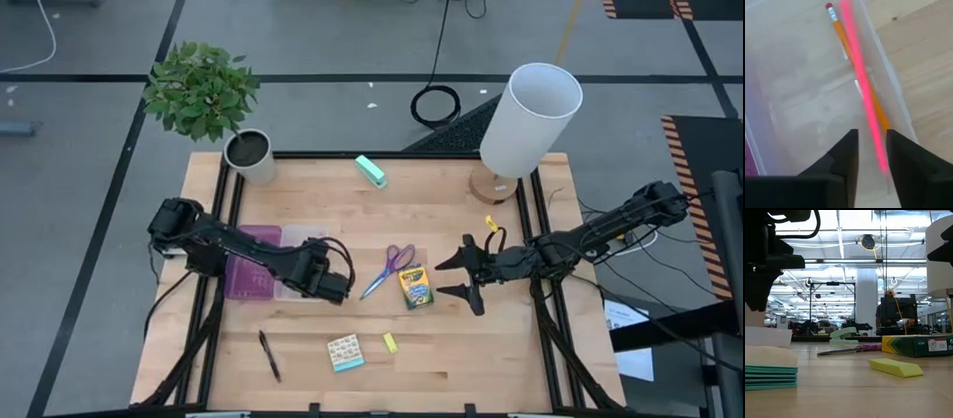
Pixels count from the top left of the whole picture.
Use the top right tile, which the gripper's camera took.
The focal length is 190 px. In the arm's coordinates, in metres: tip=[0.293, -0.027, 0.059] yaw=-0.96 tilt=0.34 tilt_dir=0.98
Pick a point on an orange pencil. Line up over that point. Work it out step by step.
Orange pencil: pixel (838, 34)
Where the gripper would land: (876, 123)
Error right in the picture ~ -0.036 m
Error up in the picture ~ 0.086 m
Picture right, in the arm's axes = (cos(yaw), sin(yaw)) = (cos(-0.96), sin(-0.96)) = (0.574, -0.819)
Picture up, in the arm's axes = (-sin(yaw), cos(yaw)) = (0.819, 0.574)
Move = error right * picture right + error up * picture up = -0.036 * (0.574, -0.819) + 0.086 * (0.819, 0.574) = (0.050, 0.079) m
Target = tip + move = (0.293, -0.027) + (0.050, 0.079) = (0.343, 0.052) m
Length of the move = sqrt(0.050**2 + 0.079**2) = 0.093 m
Lined up before moving (within 0.02 m)? 0.093 >= 0.02, so no
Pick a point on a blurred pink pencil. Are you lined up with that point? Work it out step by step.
Blurred pink pencil: pixel (863, 86)
Where the gripper would land: (876, 123)
Error right in the picture ~ -0.012 m
Error up in the picture ~ 0.035 m
Picture right, in the arm's axes = (cos(yaw), sin(yaw)) = (cos(-0.96), sin(-0.96)) = (0.574, -0.819)
Picture up, in the arm's axes = (-sin(yaw), cos(yaw)) = (0.819, 0.574)
Move = error right * picture right + error up * picture up = -0.012 * (0.574, -0.819) + 0.035 * (0.819, 0.574) = (0.022, 0.030) m
Target = tip + move = (0.293, -0.027) + (0.022, 0.030) = (0.315, 0.003) m
Length of the move = sqrt(0.022**2 + 0.030**2) = 0.037 m
Lined up (within 0.02 m)? 0.037 >= 0.02, so no
